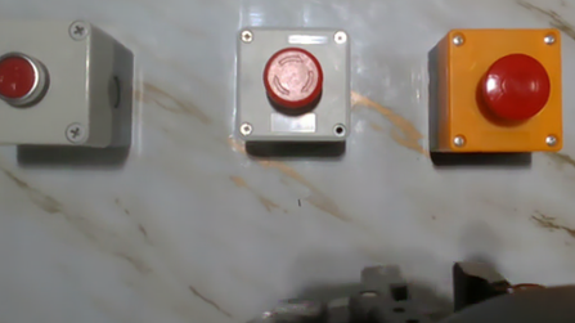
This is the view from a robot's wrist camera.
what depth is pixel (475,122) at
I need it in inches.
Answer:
14.2in, roughly.
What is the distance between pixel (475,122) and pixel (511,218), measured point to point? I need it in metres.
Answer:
Around 0.102m, point to point.
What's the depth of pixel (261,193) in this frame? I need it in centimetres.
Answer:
I'd estimate 42.8cm.
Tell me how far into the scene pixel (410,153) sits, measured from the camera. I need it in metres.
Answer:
I'd say 0.426m.
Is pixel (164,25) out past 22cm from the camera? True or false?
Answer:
True.
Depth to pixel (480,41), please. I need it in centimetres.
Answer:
Roughly 36.1cm from the viewpoint.
